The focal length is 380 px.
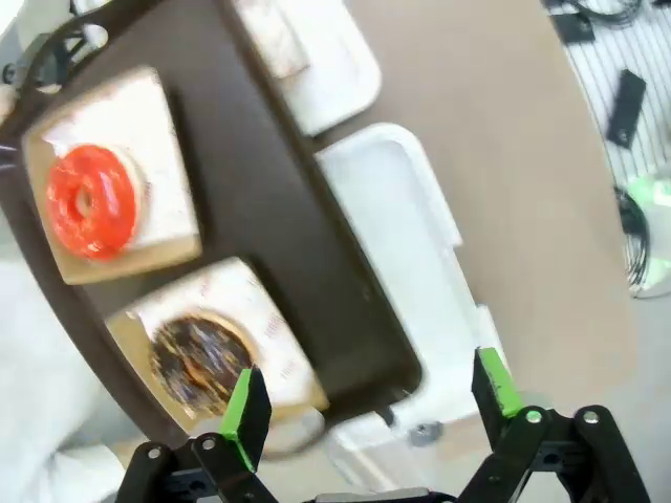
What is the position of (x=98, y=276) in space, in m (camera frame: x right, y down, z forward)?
(-0.189, 0.016, 0.264)

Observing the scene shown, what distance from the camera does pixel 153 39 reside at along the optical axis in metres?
0.225

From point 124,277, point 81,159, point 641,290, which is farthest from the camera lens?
point 641,290

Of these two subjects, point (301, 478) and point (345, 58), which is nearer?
point (345, 58)

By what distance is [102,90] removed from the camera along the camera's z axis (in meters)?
0.229

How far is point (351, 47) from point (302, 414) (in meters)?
0.392

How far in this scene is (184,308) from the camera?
0.899 feet

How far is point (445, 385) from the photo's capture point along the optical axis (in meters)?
0.551

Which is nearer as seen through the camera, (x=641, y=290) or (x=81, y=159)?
(x=81, y=159)

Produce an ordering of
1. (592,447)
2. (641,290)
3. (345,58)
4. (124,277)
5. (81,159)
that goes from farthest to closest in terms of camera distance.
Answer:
(641,290) > (345,58) > (124,277) > (81,159) > (592,447)

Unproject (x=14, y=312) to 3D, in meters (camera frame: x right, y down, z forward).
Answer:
(-0.452, 0.080, 0.397)

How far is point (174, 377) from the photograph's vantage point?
290 mm

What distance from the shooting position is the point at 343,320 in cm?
26.8

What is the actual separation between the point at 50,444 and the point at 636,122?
1117 millimetres

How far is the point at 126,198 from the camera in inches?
9.30

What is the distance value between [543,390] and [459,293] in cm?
25.9

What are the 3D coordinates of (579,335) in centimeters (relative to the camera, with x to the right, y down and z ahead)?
(39.4, 12.7, 51.4)

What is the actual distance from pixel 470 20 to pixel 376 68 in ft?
0.477

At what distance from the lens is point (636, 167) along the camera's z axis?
0.542 metres

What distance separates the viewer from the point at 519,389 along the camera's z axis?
0.555 metres

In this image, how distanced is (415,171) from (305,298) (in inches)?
9.86

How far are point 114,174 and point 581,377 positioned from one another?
27.89 inches

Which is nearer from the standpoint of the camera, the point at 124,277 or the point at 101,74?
the point at 101,74
